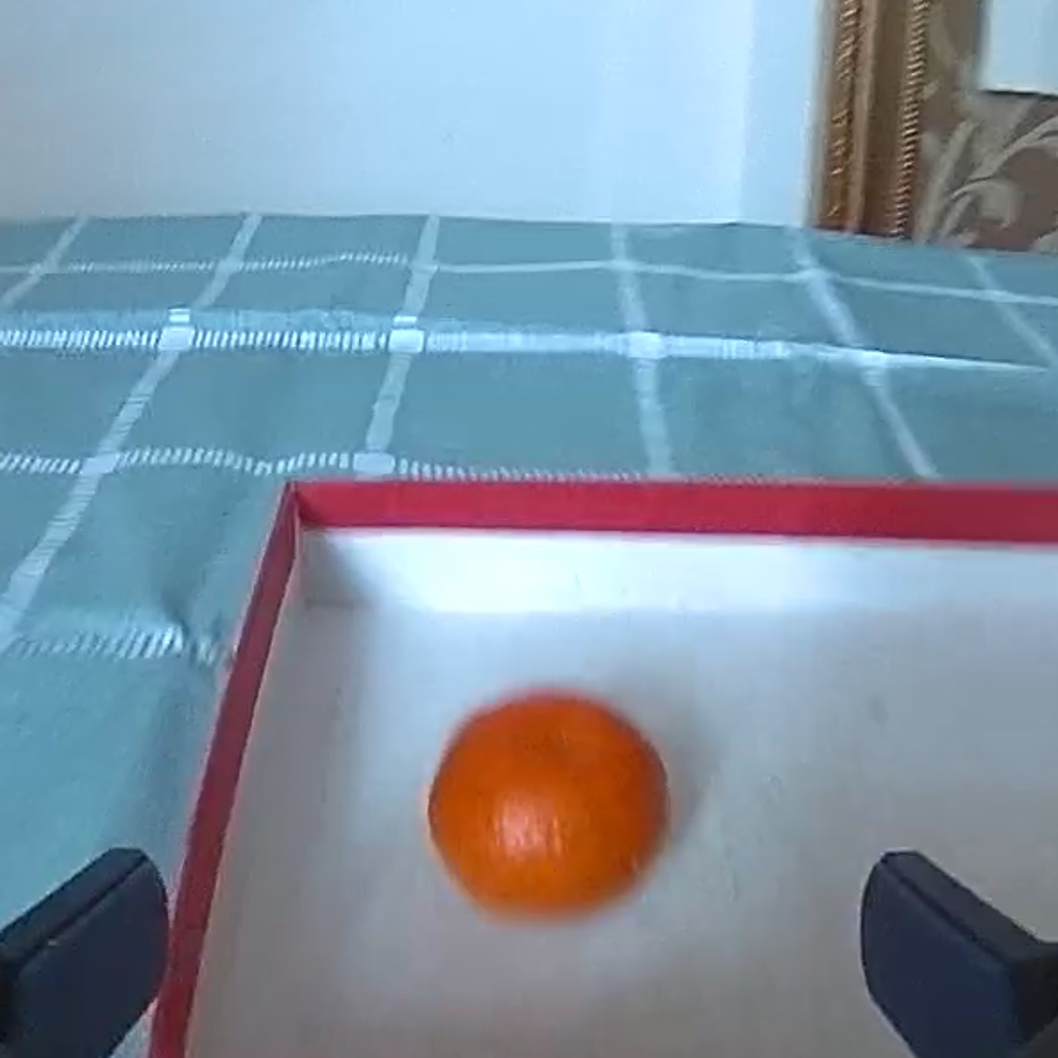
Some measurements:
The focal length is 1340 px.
Distance of the orange from the lens, in centimeters? Answer in JSON.
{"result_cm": 22.8}
gripper aperture needed for the orange, in centimeters? Answer in JSON.
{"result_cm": 4.4}
